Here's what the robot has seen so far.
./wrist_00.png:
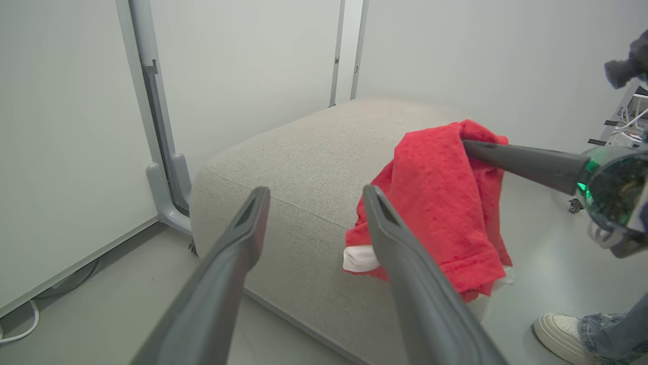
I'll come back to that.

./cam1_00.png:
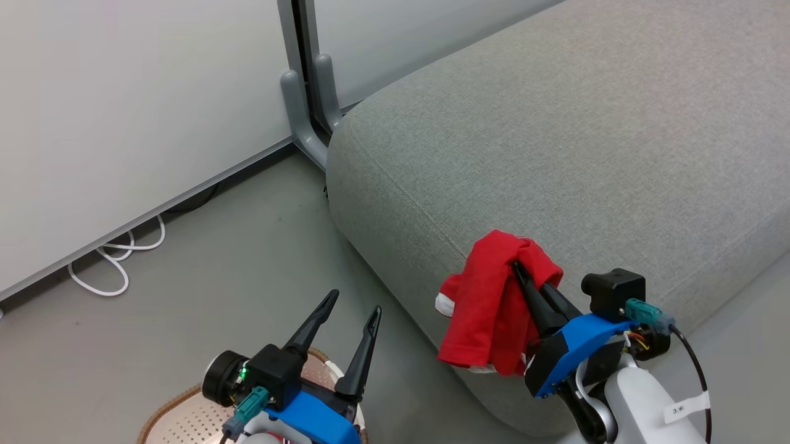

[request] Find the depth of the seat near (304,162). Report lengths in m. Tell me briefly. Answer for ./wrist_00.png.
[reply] Looks like 0.465 m.
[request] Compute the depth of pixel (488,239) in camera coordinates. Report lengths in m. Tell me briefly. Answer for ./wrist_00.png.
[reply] About 0.175 m.
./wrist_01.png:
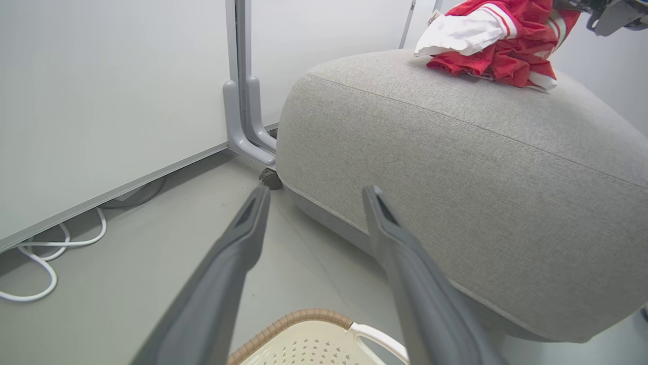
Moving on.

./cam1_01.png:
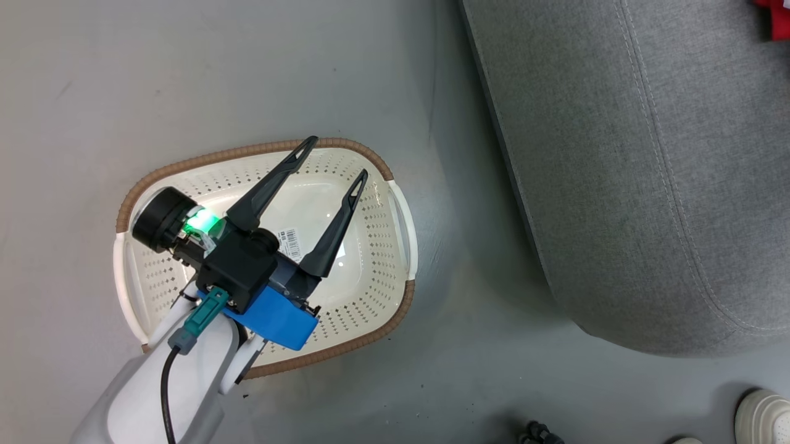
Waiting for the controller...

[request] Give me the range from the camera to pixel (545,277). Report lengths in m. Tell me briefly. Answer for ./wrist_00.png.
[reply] 0.724 m from the camera.
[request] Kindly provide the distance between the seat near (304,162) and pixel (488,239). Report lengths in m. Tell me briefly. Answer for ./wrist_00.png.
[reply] approx 0.336 m
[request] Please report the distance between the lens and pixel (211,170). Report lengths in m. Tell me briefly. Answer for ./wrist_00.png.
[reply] Approximately 0.483 m.
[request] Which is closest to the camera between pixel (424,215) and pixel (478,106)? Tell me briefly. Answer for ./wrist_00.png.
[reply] Pixel (424,215), it seems.
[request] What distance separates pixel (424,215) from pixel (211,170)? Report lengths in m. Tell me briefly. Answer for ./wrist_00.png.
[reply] That's roughly 0.424 m.
